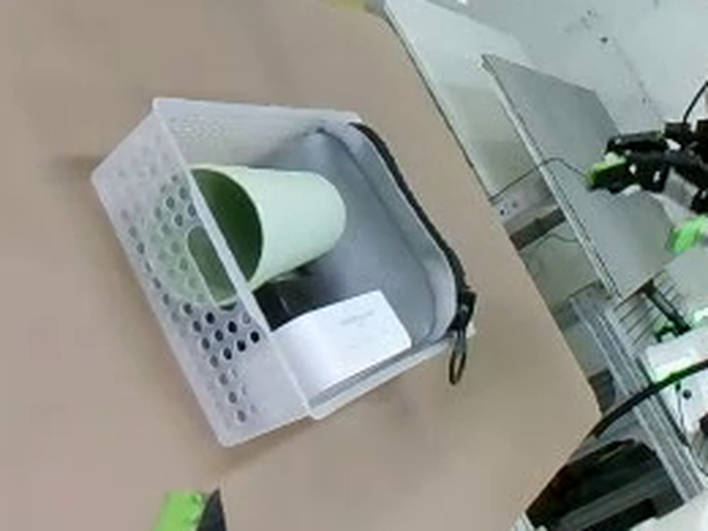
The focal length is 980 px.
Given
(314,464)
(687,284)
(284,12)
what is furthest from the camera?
(687,284)

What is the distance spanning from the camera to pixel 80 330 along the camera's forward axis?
535 mm

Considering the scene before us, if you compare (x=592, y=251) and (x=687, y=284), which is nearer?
(x=592, y=251)

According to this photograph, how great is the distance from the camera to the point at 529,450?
3.116 ft

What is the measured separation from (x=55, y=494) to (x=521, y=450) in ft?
1.858

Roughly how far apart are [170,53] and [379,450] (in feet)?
1.161

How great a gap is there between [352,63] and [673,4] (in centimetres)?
278.9

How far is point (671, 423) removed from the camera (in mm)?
2087

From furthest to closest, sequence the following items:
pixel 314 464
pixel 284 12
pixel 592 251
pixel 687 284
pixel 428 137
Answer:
pixel 687 284
pixel 592 251
pixel 428 137
pixel 284 12
pixel 314 464

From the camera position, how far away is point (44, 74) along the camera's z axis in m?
0.619

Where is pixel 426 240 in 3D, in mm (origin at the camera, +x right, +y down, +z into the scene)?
(54, -18, 739)

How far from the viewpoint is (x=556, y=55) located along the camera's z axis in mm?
3747

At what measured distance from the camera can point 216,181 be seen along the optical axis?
615mm

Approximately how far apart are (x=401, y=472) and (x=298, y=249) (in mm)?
202

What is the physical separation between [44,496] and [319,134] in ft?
1.278

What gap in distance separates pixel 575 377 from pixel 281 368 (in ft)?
2.260

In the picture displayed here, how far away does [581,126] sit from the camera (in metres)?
2.375

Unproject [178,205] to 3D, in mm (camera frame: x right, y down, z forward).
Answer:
(-108, -36, 592)

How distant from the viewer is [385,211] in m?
0.746

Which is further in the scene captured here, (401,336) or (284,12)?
(284,12)

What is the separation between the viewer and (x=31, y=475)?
458 millimetres

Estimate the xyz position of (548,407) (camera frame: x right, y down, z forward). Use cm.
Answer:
(21.0, 15.5, 104.7)
